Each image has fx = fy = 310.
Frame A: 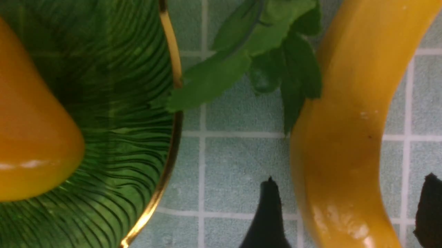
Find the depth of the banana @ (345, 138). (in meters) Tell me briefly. Estimated at 0.127 metres.
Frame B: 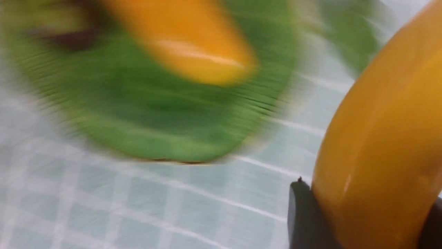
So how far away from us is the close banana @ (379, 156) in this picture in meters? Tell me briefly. Estimated at 0.082 metres.
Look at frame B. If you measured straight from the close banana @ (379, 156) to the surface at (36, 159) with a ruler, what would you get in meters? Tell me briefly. Around 0.305 metres, point to point.
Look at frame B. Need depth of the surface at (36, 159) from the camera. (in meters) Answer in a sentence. I'd say 0.294 metres.
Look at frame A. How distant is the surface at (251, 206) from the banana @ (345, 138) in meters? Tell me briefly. roughly 0.063 metres
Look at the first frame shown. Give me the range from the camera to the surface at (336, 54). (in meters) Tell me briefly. Roughly 0.124 metres.
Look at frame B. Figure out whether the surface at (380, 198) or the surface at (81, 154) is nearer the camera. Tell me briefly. Should be the surface at (380, 198).
